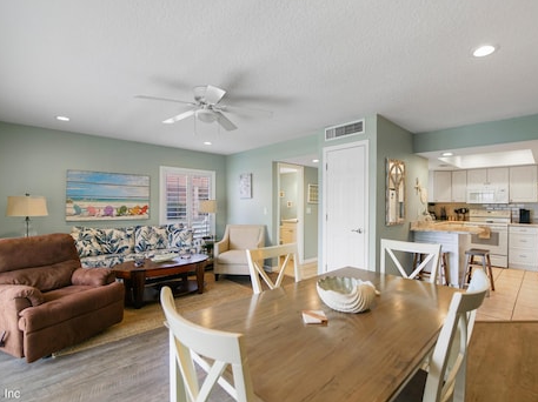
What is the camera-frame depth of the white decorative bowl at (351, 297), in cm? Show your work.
Edge pixels: (315, 287), (379, 294)
Physical size across the view ≈ 31.5 cm
Size in the image = √((379 - 315)² + (294 - 287)²) = 64 px
Focal length ≈ 280 px
Depth = focal length · physical size / size in the image = 280 · 31.5 / 64 = 137.8 cm
